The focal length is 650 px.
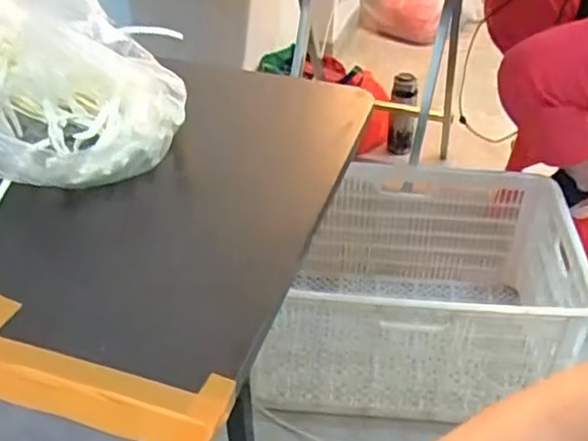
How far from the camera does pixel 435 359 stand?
133.0cm

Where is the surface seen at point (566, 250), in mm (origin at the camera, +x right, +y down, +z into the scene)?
(511, 57, 1204)

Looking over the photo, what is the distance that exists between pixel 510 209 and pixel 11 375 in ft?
4.275

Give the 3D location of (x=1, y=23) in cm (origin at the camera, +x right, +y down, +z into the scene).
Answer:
(-23.8, -16.0, 55.2)

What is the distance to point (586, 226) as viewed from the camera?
61.89 inches

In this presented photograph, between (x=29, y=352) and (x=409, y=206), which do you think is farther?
(x=409, y=206)

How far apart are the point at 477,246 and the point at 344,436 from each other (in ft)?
1.883

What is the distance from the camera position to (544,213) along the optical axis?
1.511 meters

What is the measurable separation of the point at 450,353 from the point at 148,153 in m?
0.940

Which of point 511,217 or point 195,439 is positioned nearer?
point 195,439

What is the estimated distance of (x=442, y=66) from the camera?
1.913m

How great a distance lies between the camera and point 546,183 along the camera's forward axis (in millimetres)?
1484

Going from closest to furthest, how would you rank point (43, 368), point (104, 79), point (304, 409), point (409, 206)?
point (43, 368) < point (104, 79) < point (304, 409) < point (409, 206)

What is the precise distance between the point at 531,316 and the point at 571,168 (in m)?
0.658

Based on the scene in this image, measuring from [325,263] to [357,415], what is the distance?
0.408 metres

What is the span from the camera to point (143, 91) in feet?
1.862

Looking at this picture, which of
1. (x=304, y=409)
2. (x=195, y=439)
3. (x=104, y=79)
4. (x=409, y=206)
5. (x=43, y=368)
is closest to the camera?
(x=195, y=439)

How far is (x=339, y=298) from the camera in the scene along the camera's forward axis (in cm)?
107.1

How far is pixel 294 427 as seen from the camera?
123.8cm

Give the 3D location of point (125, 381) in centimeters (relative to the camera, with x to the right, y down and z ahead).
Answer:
(-10.0, 9.7, 39.1)

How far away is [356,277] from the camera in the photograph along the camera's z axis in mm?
1575

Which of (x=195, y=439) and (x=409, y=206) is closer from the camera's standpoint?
(x=195, y=439)

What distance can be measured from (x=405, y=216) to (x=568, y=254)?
1.331ft
